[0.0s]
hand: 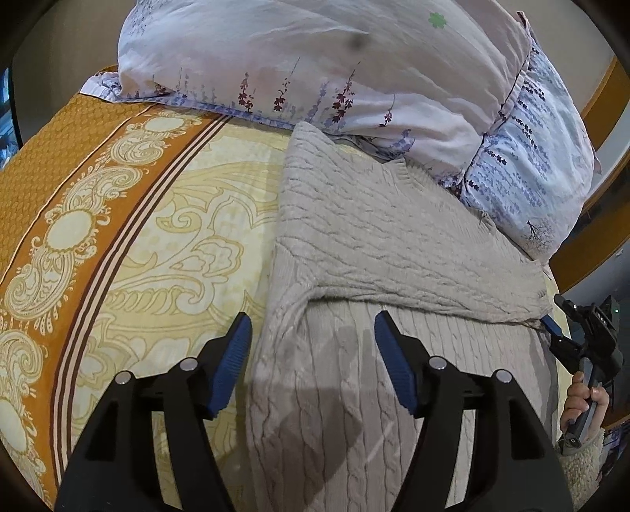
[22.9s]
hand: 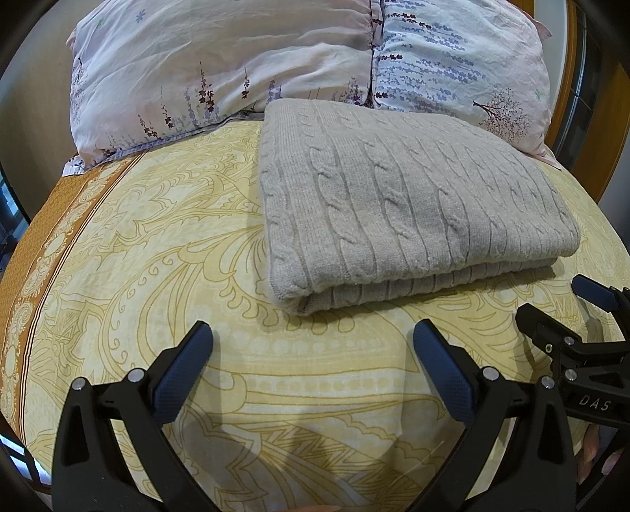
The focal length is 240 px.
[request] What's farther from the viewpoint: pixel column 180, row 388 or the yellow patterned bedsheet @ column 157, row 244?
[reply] The yellow patterned bedsheet @ column 157, row 244 is farther.
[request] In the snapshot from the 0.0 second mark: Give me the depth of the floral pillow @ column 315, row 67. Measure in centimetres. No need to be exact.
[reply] Its depth is about 18 centimetres.
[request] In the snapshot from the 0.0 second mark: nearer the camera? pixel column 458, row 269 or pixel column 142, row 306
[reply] Should be pixel column 142, row 306.
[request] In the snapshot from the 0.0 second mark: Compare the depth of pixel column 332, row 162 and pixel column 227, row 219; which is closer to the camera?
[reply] Going with pixel column 227, row 219.
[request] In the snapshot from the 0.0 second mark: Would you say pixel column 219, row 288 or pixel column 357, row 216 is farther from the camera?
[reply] Pixel column 357, row 216 is deeper.
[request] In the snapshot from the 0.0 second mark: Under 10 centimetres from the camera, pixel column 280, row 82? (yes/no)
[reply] No.
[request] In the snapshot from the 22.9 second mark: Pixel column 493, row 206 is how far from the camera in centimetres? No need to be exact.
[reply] Close to 11 centimetres.
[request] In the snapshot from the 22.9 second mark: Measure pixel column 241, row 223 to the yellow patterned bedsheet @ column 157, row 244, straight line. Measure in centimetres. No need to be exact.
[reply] 6 centimetres or so.
